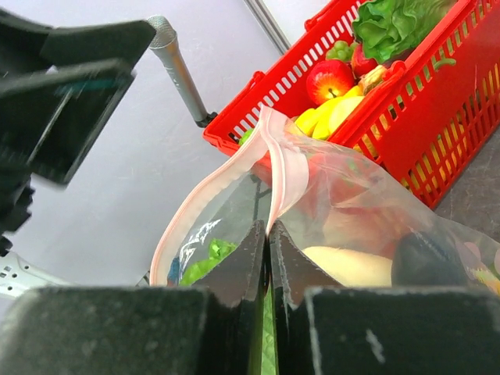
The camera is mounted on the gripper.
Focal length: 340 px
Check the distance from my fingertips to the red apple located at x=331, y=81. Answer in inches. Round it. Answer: 17 in
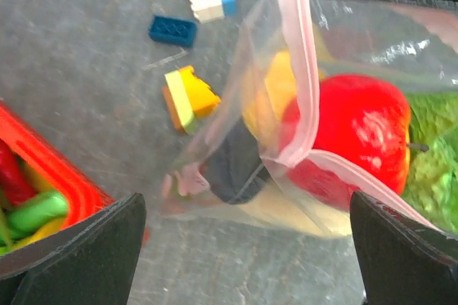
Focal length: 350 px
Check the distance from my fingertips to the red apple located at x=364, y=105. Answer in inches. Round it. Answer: 3 in
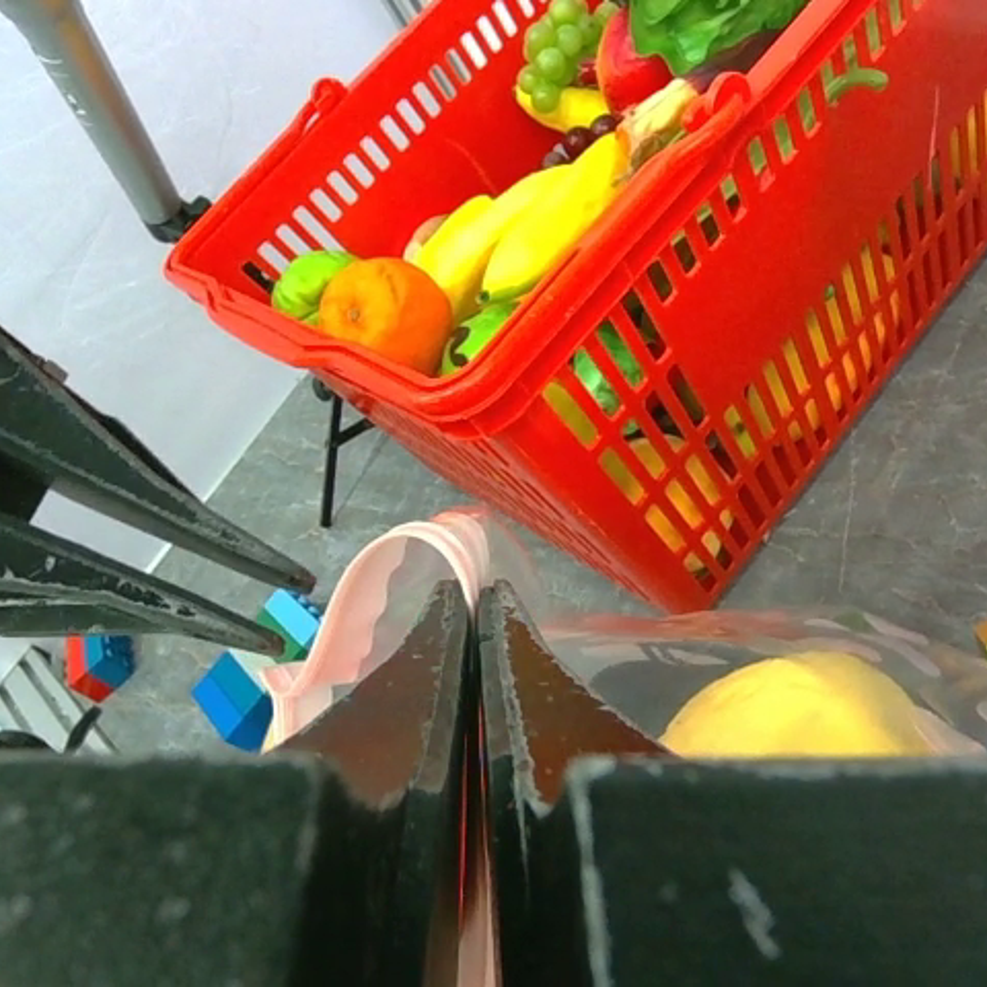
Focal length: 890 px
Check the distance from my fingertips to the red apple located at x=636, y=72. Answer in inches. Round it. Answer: 17 in
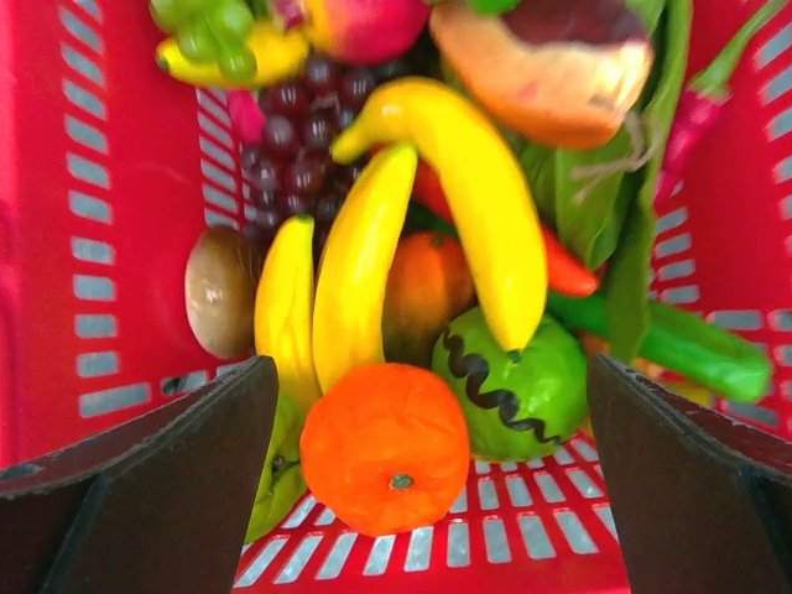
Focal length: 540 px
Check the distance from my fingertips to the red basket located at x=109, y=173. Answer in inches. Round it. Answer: 7 in
